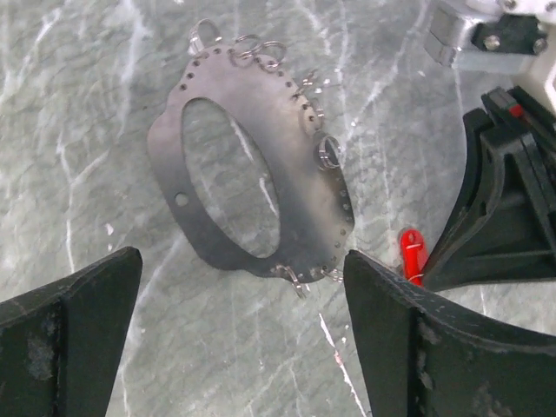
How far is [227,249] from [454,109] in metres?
0.218

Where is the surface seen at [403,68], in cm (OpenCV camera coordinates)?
(9.9, -11.1, 30.3)

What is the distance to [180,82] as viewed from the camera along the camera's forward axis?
24.8 cm

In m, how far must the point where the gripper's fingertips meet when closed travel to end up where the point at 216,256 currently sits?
0.094

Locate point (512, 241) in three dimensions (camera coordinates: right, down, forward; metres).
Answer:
(0.138, 0.020, 0.228)

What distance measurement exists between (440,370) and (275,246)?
0.593 ft

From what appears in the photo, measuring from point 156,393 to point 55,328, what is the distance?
0.517ft

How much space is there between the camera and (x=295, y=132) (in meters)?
0.267

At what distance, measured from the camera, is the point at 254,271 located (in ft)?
0.803

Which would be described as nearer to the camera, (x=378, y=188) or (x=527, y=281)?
(x=527, y=281)

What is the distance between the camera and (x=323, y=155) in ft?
0.890

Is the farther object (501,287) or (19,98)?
(501,287)

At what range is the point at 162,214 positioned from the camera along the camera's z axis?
23.3cm

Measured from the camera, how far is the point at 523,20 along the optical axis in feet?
0.523

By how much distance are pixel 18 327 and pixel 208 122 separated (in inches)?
7.73

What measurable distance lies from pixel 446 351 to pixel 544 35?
15.7 cm

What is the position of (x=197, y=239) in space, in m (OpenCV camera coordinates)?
(-0.051, 0.020, 0.237)

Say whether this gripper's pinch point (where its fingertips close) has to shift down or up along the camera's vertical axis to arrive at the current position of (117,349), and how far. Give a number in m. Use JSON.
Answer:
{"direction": "down", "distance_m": 0.029}

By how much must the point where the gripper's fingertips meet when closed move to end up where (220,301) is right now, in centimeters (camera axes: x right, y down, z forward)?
(-2.2, 4.0, 8.7)

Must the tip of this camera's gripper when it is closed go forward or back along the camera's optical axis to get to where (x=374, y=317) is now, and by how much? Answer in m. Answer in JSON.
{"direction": "back", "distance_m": 0.037}

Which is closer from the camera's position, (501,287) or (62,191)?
(62,191)

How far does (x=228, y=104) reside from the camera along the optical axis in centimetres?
25.5

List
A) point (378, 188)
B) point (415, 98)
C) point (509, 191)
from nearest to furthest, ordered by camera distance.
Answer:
point (509, 191), point (378, 188), point (415, 98)

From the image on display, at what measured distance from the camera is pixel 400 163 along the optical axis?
0.949 feet

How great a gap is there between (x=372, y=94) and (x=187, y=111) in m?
0.141

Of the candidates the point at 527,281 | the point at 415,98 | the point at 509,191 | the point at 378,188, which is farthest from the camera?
the point at 415,98

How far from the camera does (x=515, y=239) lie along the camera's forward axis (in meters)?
0.226
